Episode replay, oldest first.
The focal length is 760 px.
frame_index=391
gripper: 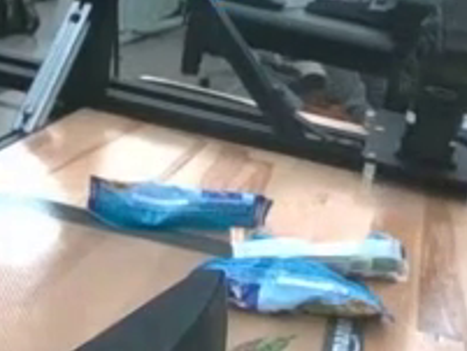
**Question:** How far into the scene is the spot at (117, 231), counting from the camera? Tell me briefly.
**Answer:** That's 55.2 centimetres.

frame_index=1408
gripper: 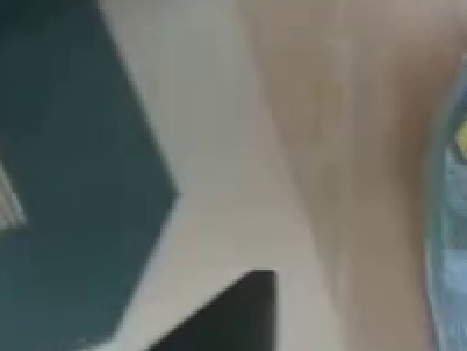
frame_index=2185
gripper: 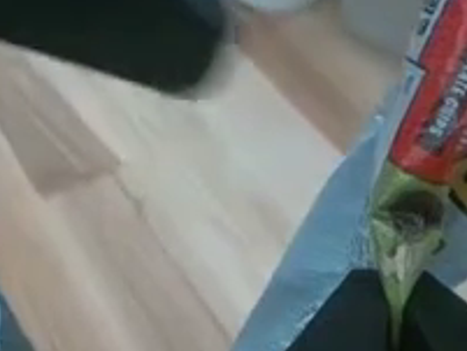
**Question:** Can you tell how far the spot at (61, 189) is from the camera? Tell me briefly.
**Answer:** It's 34.7 centimetres away.

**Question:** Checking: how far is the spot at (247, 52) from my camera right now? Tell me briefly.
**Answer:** I'd say 41.8 centimetres.

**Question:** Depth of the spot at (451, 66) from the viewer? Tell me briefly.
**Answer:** That's 9.5 centimetres.

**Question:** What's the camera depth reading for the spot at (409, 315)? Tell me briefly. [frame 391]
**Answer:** Around 50.1 centimetres.

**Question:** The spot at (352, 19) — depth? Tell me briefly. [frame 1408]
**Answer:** It's roughly 12.4 centimetres from the lens.

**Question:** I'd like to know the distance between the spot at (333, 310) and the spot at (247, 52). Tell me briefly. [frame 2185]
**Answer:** 33.9 centimetres or so.

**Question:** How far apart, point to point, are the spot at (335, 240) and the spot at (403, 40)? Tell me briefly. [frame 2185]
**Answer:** Best guess: 31.3 centimetres.

